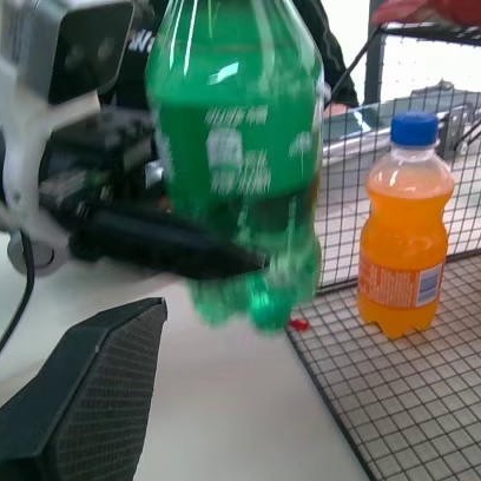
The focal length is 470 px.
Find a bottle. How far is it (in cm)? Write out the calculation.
Location: (236, 155)
Edges: (163, 166), (320, 166)
Size in the image = 320 − 163 = 157 px
True size ≈ 5.8 cm
Distance from the camera = focal length × true size / size in the image = 470 × 5.8 / 157 = 17.4 cm
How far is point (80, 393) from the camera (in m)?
0.06
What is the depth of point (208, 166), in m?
0.16
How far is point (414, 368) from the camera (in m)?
0.32
